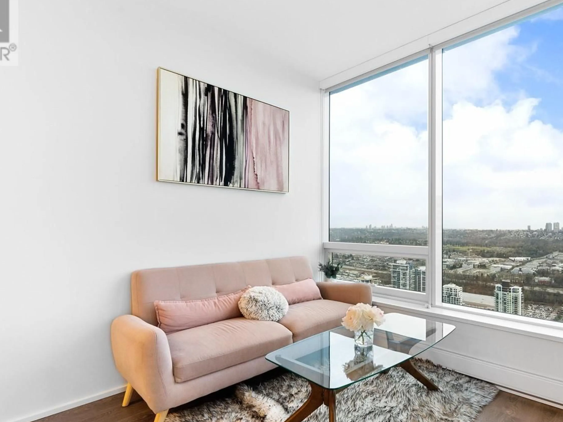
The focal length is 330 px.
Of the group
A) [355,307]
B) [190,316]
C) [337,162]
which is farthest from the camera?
[337,162]

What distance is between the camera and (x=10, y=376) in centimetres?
210

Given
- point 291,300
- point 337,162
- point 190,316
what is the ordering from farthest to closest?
point 337,162 → point 291,300 → point 190,316

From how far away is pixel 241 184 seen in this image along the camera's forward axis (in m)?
3.10

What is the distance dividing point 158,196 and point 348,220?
1.96 meters

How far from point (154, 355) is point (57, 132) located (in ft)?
4.94

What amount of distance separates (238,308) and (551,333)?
2.21 meters

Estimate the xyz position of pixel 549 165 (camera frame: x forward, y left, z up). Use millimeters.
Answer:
(2183, -1951, 331)

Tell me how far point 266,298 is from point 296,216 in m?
1.21

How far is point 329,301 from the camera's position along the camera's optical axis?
9.92ft

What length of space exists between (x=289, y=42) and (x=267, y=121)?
731 mm

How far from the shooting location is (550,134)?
2.19 meters

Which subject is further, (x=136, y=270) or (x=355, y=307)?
(x=136, y=270)

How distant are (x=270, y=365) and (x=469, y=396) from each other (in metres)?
1.35

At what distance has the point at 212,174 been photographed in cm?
292

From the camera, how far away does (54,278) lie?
2253mm

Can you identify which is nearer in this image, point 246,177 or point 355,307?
point 355,307

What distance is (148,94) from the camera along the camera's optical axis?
8.75ft

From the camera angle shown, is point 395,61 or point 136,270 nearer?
point 136,270

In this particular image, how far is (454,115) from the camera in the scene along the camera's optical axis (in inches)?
109

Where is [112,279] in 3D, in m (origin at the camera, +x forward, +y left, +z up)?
(2.46, 1.12, -0.47)

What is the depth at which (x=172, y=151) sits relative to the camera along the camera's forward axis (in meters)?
2.73

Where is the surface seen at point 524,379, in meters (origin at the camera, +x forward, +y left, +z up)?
(2.02, -1.65, -1.15)
